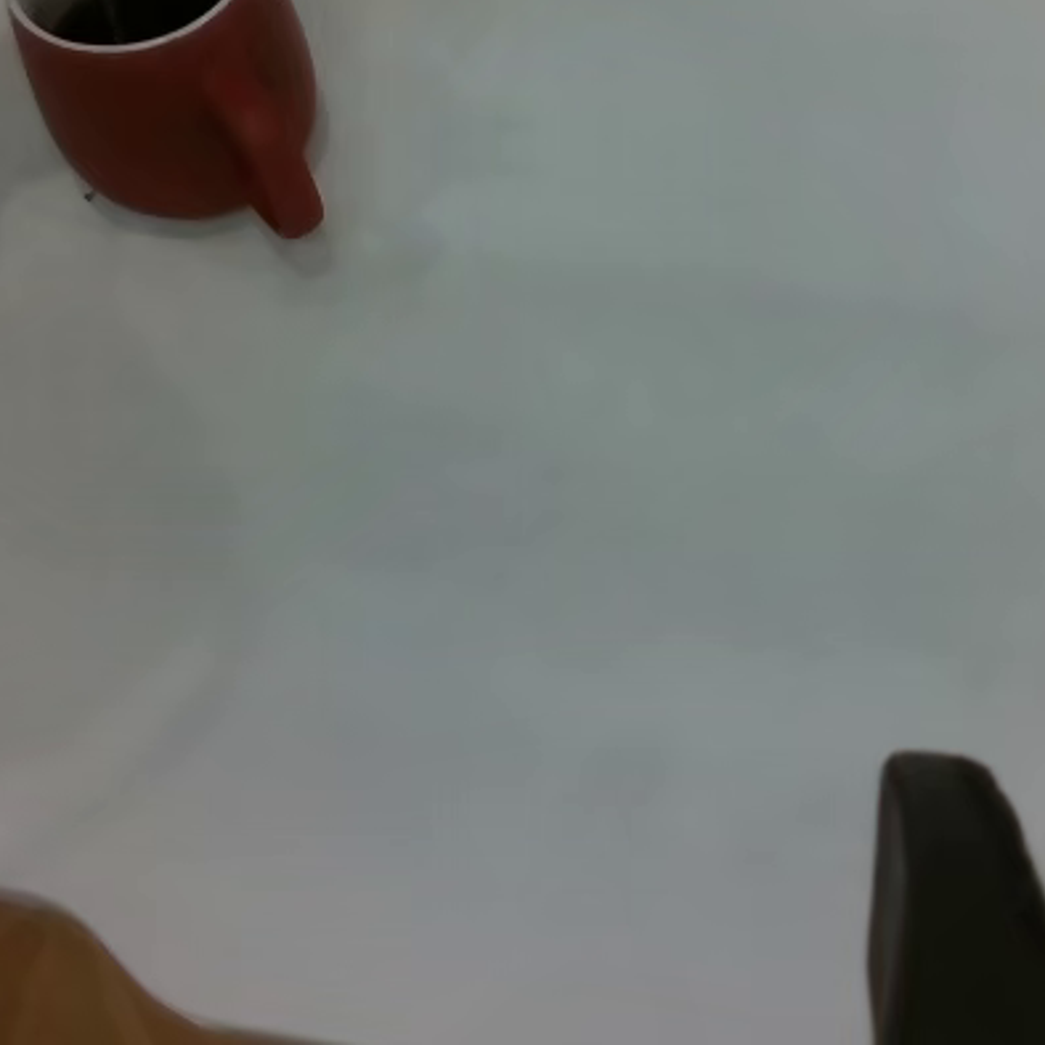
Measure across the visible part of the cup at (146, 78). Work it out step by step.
True span ≈ 9.3 cm
Endpoints: (41, 113), (300, 27)
Span in pixels = √((300 - 41)² + (113 - 27)²) = 273 px
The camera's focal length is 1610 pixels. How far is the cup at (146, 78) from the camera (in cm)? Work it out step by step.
Depth = focal length · true span / span in pixels = 1610 · 9.3 / 273 = 54.8 cm
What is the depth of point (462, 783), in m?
0.486
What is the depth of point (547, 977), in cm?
45.8
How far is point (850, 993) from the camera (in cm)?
45.4
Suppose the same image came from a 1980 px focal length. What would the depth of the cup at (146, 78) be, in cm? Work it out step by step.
Depth = focal length · true span / span in pixels = 1980 · 9.3 / 273 = 67.5 cm
